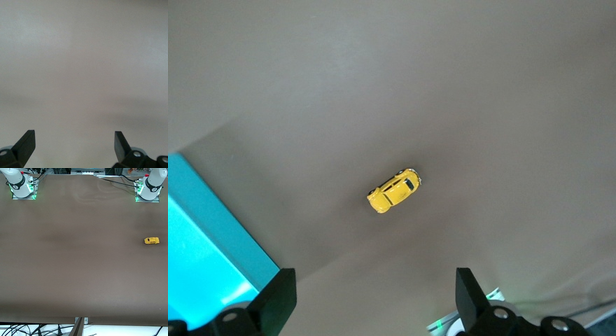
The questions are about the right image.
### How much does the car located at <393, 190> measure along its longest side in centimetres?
11

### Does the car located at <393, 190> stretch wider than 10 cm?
no

